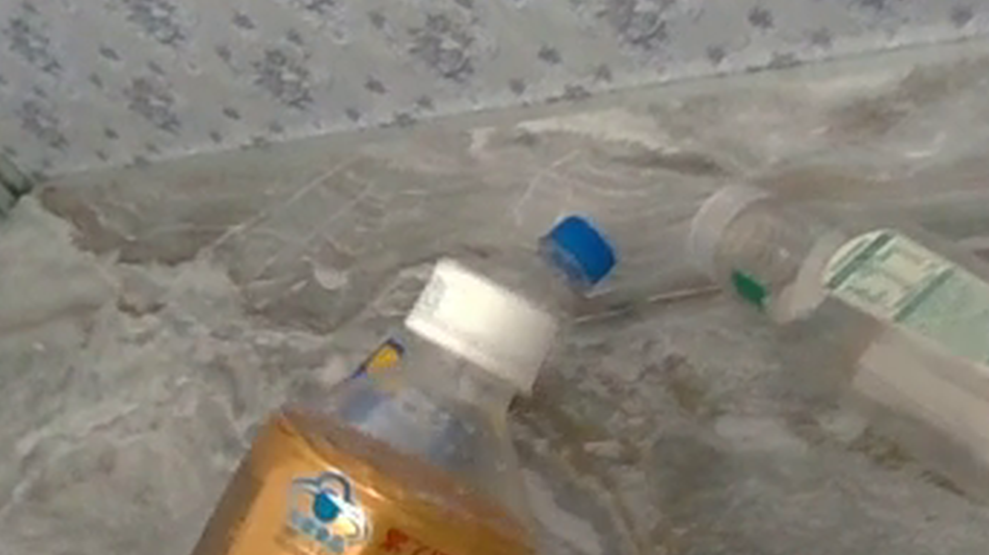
Prompt: To stretch a string straight from the camera to one object, which needs the shorter string, the blue cap near [576, 247] or the white cap near [467, 316]?
Response: the white cap

Prompt: Rebuilding this photo as paper cutout layers, should the white cap near [467, 316] be placed behind the blue cap near [576, 247]?
Response: no

